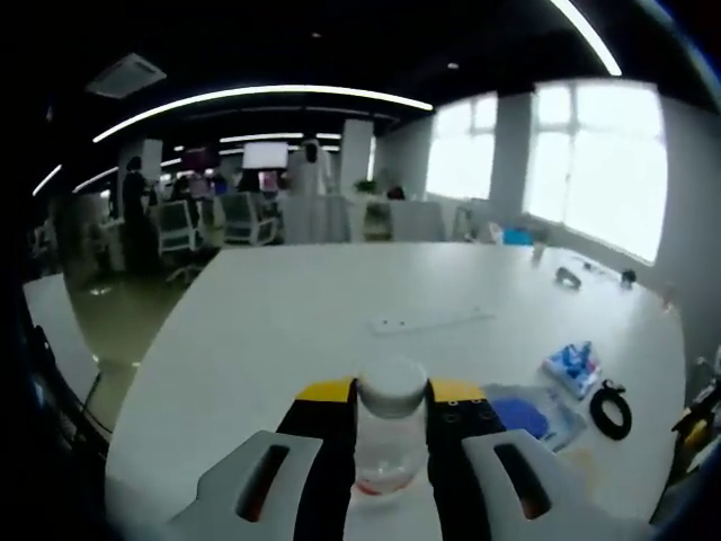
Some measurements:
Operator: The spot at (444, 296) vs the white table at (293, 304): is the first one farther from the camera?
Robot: yep
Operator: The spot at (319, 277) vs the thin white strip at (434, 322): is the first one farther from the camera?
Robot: yep
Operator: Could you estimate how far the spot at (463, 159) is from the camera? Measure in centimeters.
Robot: 327.5 centimeters
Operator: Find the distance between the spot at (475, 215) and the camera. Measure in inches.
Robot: 71.5 inches
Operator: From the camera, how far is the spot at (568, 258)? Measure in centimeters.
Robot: 122.3 centimeters
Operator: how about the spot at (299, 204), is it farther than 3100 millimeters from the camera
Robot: nope
